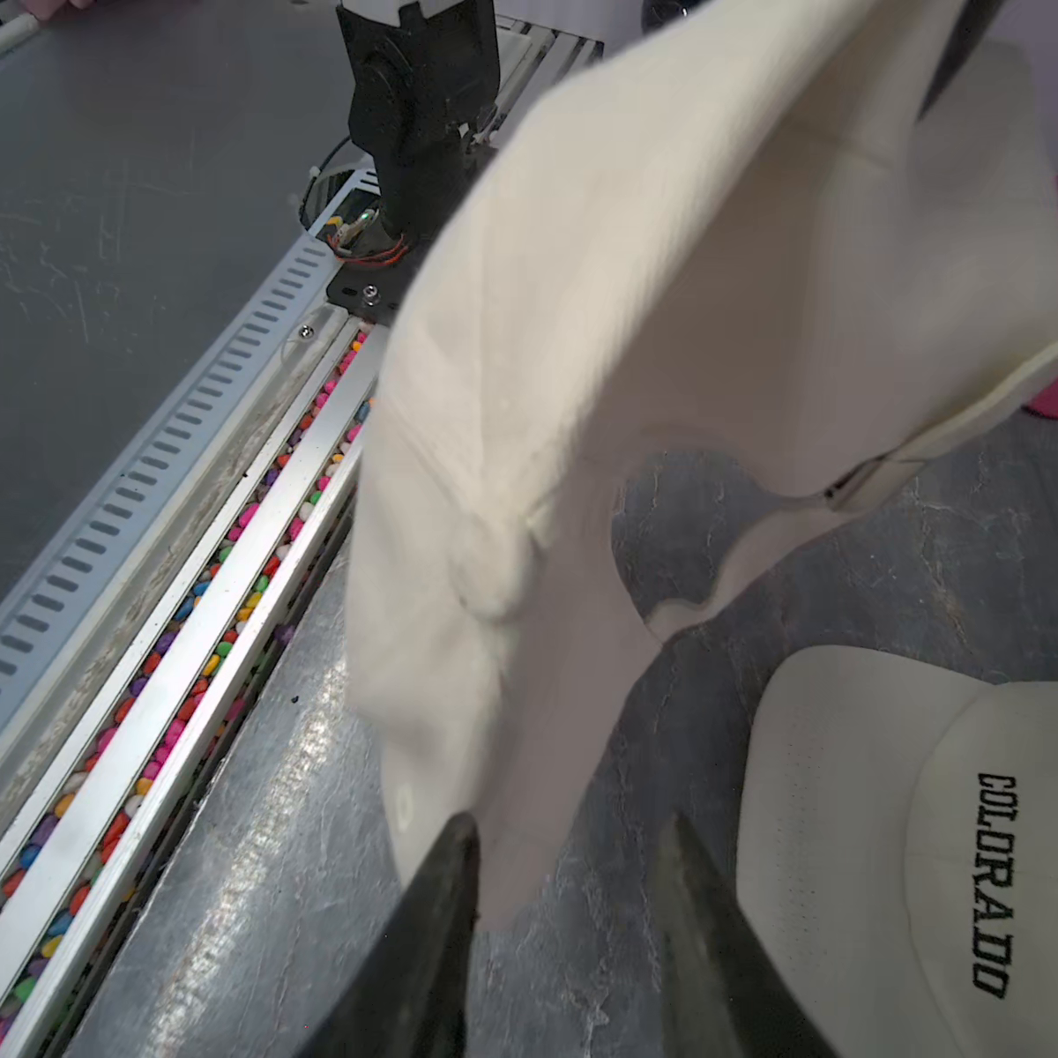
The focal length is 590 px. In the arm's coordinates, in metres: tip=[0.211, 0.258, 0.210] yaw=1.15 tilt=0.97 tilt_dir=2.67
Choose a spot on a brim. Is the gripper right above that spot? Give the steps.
Brim: pixel (858, 714)
Spot straight below the gripper: (529, 864)
Error right in the picture ≈ 0.171 m
Error up in the picture ≈ 0.067 m
Picture right, in the arm's axes = (cos(yaw), sin(yaw)) = (cos(1.15), sin(1.15)) = (0.408, 0.913)
Picture up, in the arm's axes = (-sin(yaw), cos(yaw)) = (-0.913, 0.408)
Move = error right · picture right + error up · picture up = 0.171 · (0.408, 0.913) + 0.067 · (-0.913, 0.408) = (0.009, 0.183) m
New position = tip + move = (0.211, 0.258) + (0.009, 0.183) = (0.220, 0.441) m
Distance to move = √(0.009² + 0.183²) = 0.183 m
Lined up (within 0.02 m)? 0.183 ≥ 0.02, so no
